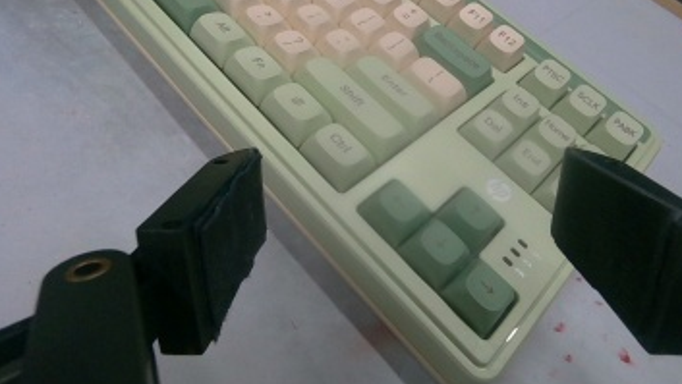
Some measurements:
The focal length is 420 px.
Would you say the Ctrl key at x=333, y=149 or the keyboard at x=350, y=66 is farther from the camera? the keyboard
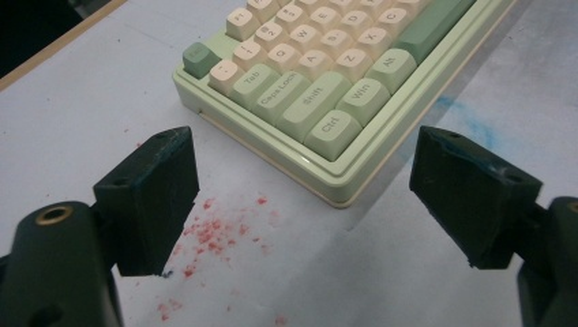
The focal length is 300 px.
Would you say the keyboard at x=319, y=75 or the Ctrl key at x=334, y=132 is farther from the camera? the keyboard
